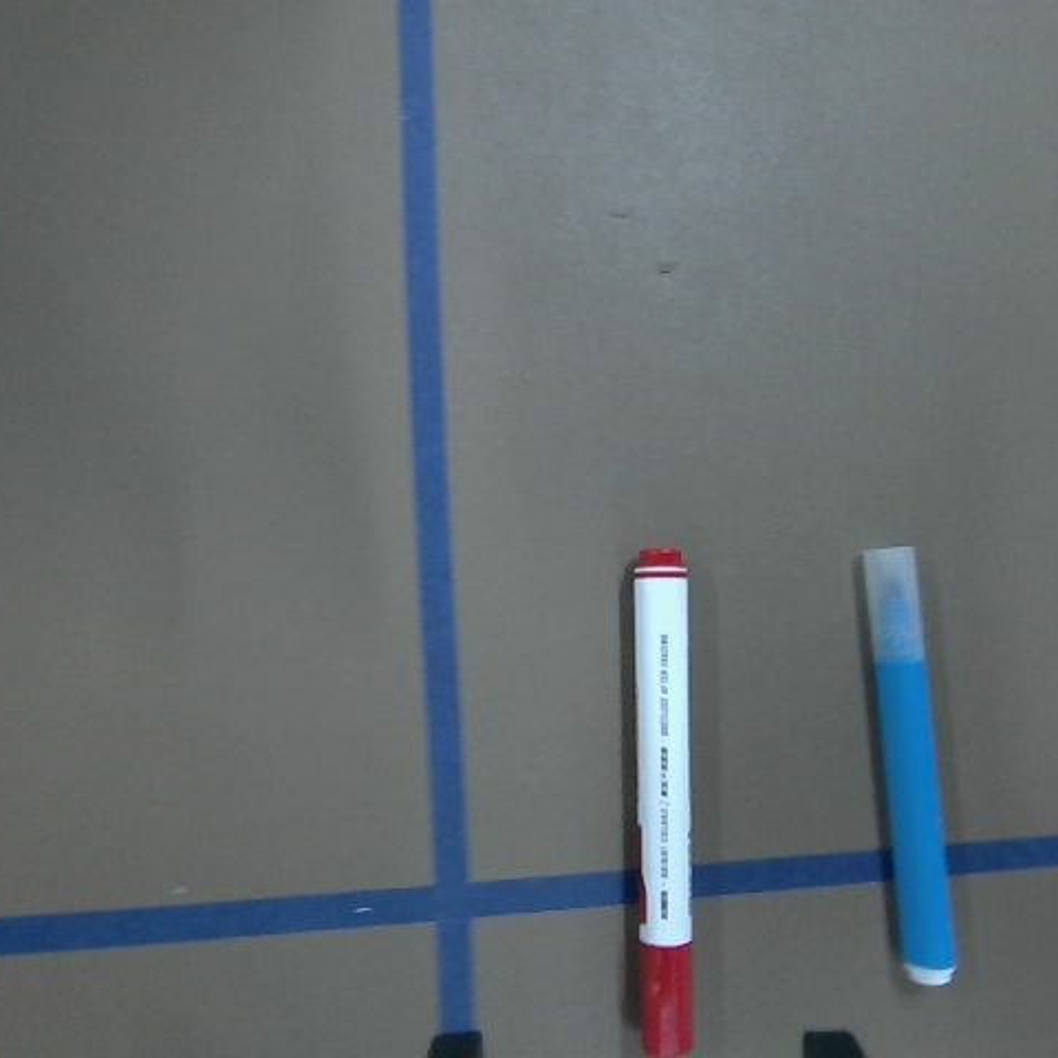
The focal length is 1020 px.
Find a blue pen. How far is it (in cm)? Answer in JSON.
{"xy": [889, 567], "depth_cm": 31.8}
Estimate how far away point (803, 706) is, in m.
0.32
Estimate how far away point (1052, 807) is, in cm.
33.3
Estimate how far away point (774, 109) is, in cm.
33.2
